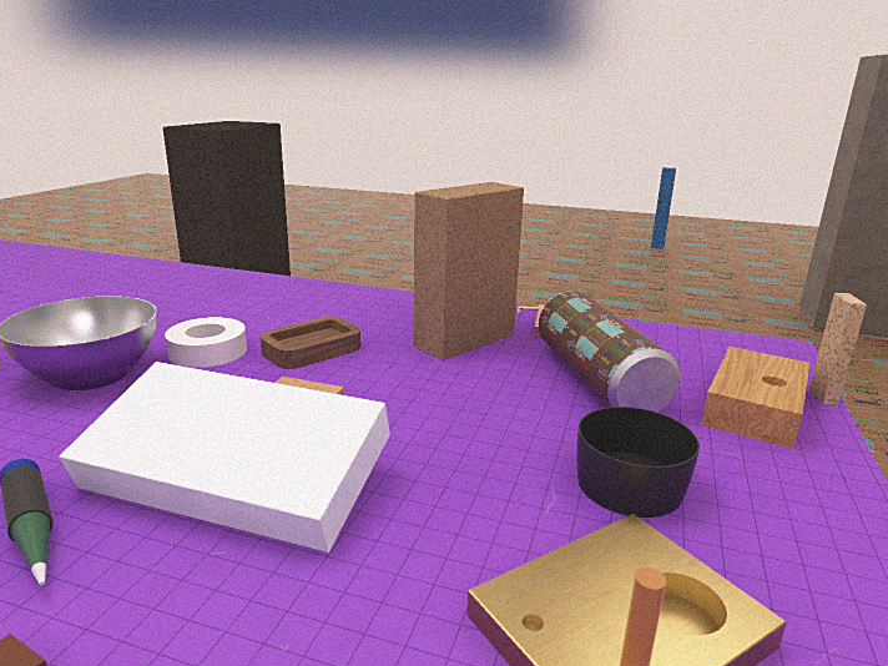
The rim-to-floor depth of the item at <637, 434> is 1 in.
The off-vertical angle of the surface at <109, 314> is 22°.
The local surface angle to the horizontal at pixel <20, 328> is 73°.
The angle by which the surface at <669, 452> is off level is 84°.
